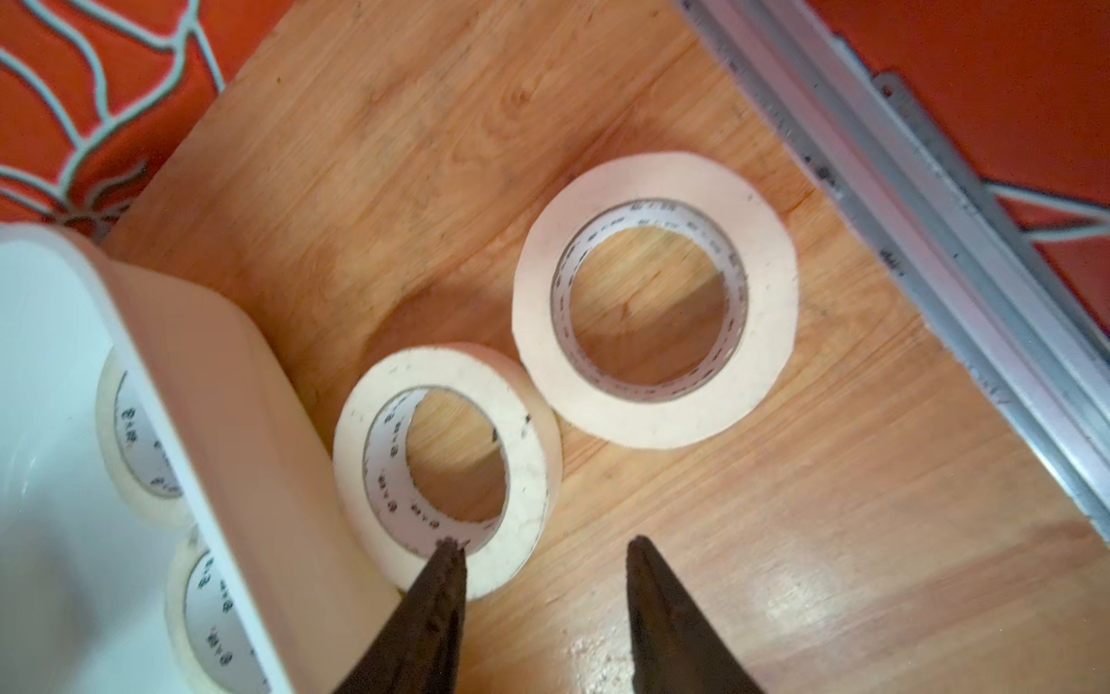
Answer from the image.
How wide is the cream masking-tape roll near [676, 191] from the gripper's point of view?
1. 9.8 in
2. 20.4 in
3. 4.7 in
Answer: 3
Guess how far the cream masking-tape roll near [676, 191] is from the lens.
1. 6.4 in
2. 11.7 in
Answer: 1
